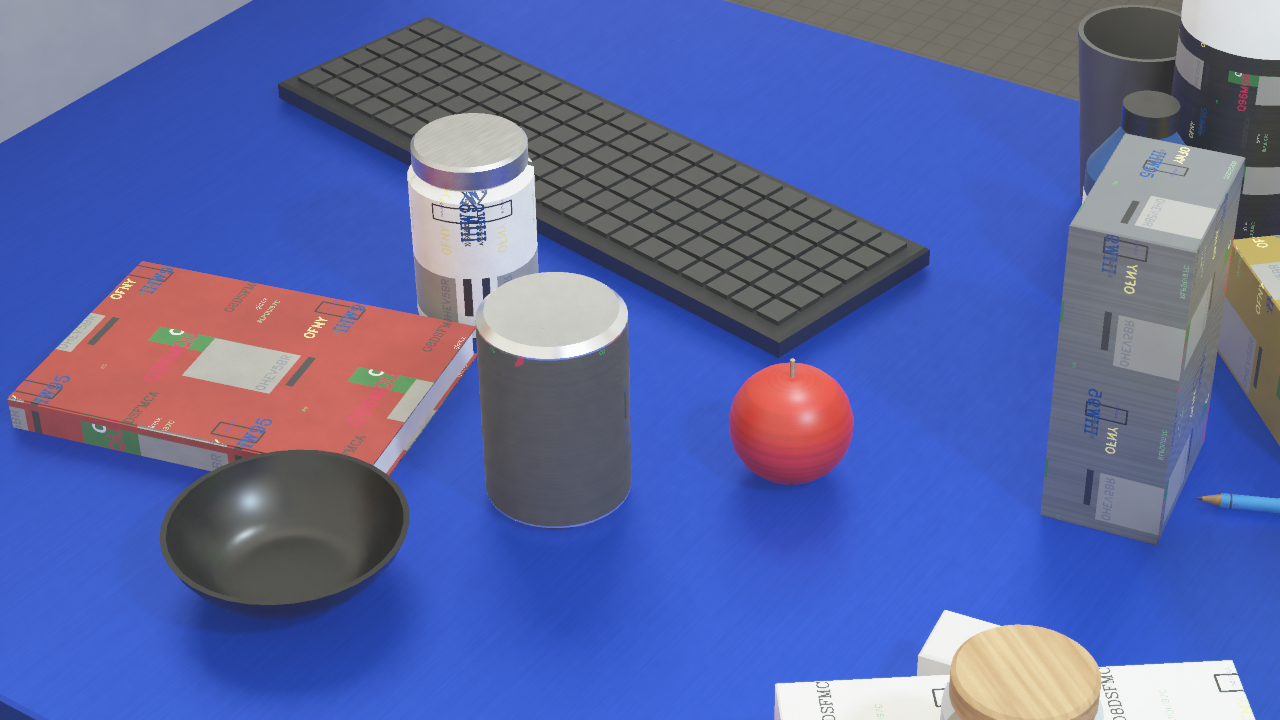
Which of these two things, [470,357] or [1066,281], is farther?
[470,357]

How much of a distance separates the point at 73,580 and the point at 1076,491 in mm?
493

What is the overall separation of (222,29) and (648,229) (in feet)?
1.361

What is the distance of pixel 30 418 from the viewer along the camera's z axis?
128.7cm

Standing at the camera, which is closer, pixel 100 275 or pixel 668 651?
pixel 668 651

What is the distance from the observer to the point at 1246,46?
1.285 meters

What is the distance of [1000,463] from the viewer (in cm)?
125.7

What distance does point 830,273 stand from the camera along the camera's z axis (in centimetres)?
137.7

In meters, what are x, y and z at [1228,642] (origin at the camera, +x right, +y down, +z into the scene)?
(0.275, 0.132, 1.141)

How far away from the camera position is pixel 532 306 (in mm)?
1184

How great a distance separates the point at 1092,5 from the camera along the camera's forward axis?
3.434 metres

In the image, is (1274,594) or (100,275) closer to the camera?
(1274,594)

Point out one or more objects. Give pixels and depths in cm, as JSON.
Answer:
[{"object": "book", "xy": [242, 373], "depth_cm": 129.9}, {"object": "can", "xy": [555, 399], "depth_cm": 116.7}]

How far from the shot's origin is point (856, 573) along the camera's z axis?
46.69 inches

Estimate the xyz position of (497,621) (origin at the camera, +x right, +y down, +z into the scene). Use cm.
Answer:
(-6.8, 12.4, 116.1)

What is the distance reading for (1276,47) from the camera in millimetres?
1281

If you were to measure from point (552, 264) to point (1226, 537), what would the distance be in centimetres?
42.7

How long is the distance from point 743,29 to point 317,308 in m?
0.444
